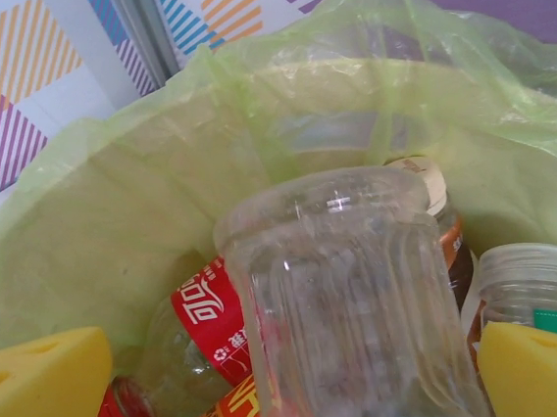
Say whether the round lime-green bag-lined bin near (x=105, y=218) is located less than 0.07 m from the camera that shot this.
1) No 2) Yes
1) No
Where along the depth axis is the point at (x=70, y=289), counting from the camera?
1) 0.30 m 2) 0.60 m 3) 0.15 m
3) 0.15 m
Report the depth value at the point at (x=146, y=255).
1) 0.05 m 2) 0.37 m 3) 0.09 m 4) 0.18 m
4) 0.18 m
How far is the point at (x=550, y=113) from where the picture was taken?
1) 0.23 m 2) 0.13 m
2) 0.13 m
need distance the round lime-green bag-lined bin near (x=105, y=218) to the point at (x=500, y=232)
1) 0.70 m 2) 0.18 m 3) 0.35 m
2) 0.18 m
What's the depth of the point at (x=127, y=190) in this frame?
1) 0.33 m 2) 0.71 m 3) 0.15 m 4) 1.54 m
3) 0.15 m
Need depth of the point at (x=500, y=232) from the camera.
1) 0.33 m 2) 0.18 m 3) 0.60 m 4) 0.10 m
2) 0.18 m
